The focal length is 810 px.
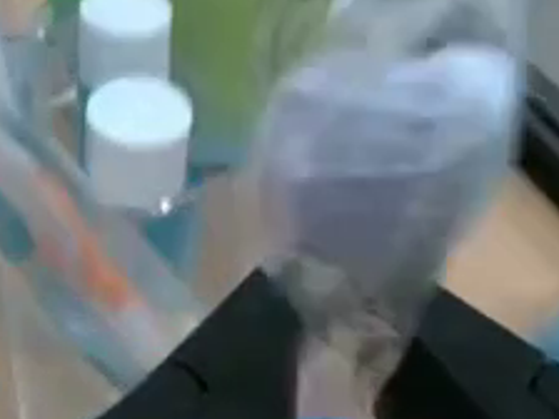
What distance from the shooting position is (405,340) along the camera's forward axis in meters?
0.087

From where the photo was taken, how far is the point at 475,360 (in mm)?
76

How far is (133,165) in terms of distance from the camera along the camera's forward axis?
0.537 ft

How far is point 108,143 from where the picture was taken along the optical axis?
6.36 inches

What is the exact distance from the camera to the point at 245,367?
0.242ft

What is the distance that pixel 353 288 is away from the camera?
0.087 m

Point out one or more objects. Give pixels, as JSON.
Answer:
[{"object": "wrapped toothbrush", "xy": [393, 160]}]

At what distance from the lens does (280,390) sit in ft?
0.236

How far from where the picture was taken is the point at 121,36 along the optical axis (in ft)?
0.601
